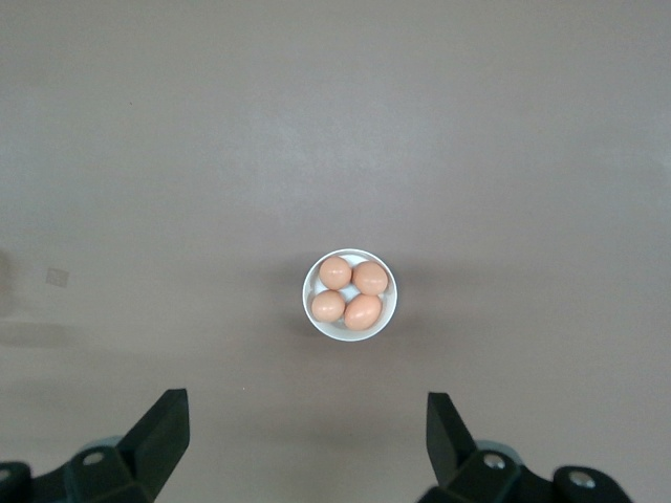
Estimate how far from the lens the spot at pixel [169, 279] is. [mm] Around 563 millimetres
What's the depth of the spot at pixel [294, 311] in this frame? [mm] Around 568 millimetres
Any idea how far the spot at pixel [320, 131] is from the spot at pixel [519, 80]? [mm] Around 268 millimetres
What's the range from the camera to the spot at pixel [519, 80]? [mm] Around 524 millimetres
What's the as-the-crow-flies distance from the spot at pixel [294, 311] to the spot at pixel [502, 356]? [mm] Around 302 millimetres
How far is the spot at pixel [502, 356] from where the picture was taken? [mm] Around 574 millimetres
